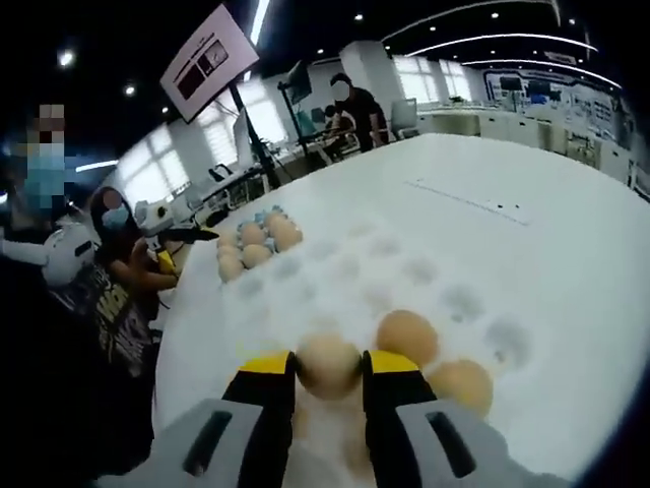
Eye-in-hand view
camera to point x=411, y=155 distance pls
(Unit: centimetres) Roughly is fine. It's about 62 centimetres away.
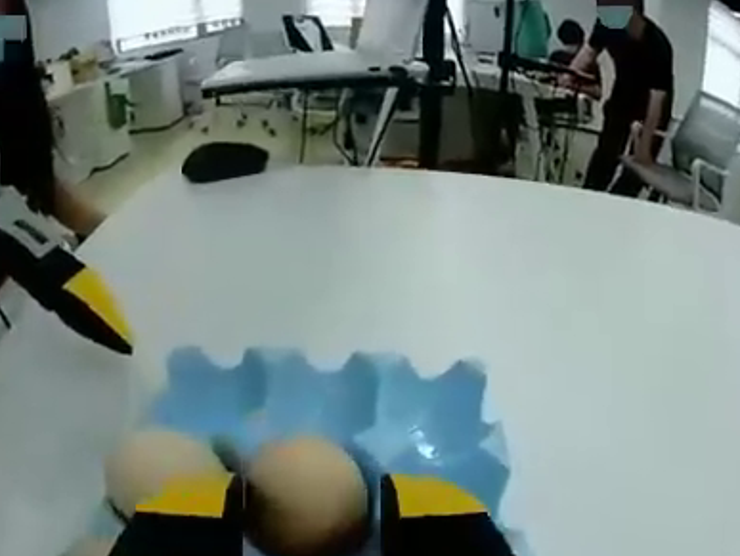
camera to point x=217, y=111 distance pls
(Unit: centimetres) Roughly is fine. It's about 364 centimetres away.
